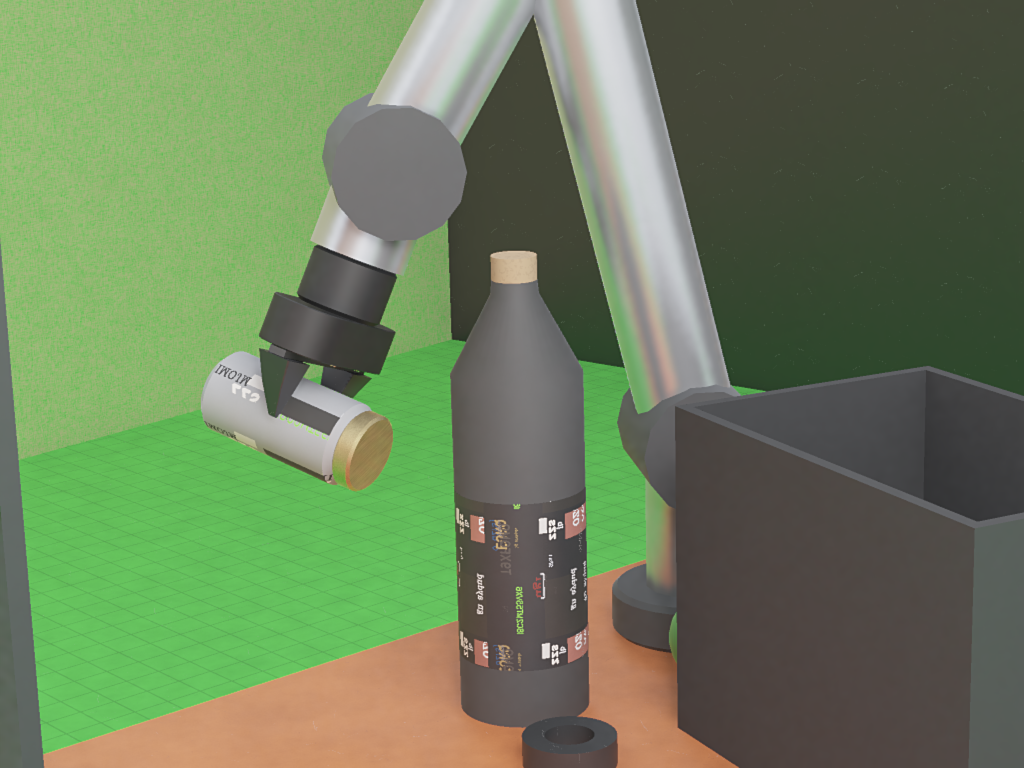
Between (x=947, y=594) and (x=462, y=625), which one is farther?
(x=462, y=625)

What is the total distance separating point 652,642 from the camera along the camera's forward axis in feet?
5.19

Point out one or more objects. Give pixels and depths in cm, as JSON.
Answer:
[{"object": "bottle", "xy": [520, 508], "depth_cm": 141.7}, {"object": "jar", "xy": [302, 427], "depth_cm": 151.2}]

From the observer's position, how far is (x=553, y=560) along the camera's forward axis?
143.1cm

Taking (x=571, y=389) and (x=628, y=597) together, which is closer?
(x=571, y=389)

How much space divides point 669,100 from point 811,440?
134.66 inches

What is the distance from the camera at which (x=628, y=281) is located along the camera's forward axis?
1.53m

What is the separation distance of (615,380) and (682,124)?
592 mm

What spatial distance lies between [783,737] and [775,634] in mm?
64

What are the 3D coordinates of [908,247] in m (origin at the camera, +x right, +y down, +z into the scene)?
(0.812, -0.280, 4.477)

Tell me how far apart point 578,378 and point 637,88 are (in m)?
0.22

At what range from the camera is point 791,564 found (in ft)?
4.25

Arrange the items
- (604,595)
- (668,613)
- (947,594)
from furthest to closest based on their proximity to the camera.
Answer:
(604,595) > (668,613) > (947,594)

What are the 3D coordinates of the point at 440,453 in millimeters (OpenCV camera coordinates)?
(-143, 139, 4361)

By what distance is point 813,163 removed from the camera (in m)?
4.58

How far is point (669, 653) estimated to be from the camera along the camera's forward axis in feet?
5.18

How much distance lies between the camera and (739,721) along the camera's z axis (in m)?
1.37

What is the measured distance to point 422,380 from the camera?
4959mm
